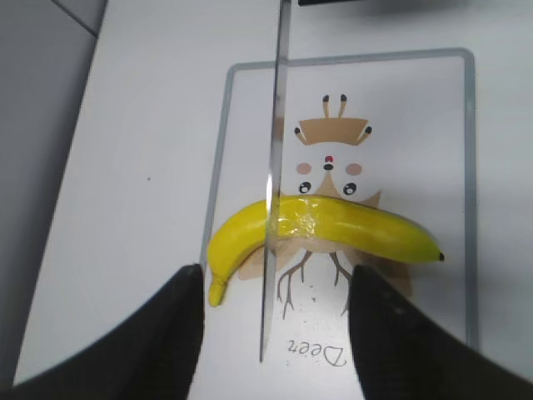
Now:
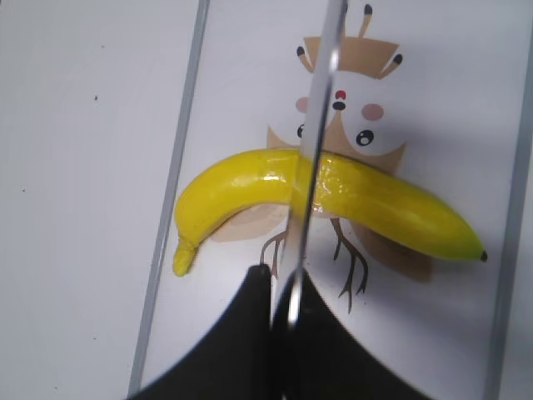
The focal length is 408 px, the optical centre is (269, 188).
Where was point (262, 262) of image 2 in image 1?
[278, 292]
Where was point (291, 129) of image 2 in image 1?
[294, 187]
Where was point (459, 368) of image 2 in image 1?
hidden
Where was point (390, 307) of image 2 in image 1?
hidden
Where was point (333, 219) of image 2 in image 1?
[332, 253]
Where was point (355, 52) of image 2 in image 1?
[335, 128]
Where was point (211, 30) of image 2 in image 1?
[232, 120]
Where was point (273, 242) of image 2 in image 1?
[286, 275]
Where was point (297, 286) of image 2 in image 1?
on the gripper
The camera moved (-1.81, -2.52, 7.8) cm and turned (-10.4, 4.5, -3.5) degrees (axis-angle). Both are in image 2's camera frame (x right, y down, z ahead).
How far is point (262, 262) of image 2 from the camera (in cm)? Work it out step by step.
Same point in image 1: (278, 292)
Lens distortion: small
Without the rotation = (278, 292) rotated by (10.4, -4.5, 3.5) degrees = (242, 215)
Parallax in y = 215 - 262 = -47 px
Pixels from centre = 215 - 188 = 27 px
Depth = (focal length * move down - pixels from centre * move ahead) / parallax = (408 * (-2.52) - 27 * 7.8) / (-47) = (-1028.16 - 210.6) / (-47) = -1238.76 / (-47) = 26.4 cm
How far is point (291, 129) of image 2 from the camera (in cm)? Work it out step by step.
Same point in image 1: (294, 187)
Lens distortion: small
Without the rotation = (294, 187) rotated by (10.4, -4.5, 3.5) degrees = (264, 113)
Parallax in x = 264 - 291 = -27 px
Pixels from centre = 264 - 269 = -5 px
Depth = (focal length * move right - pixels from centre * move ahead) / parallax = (408 * (-1.81) - (-5) * 7.8) / (-27) = (-738.48 - (-39)) / (-27) = -699.48 / (-27) = 25.9 cm
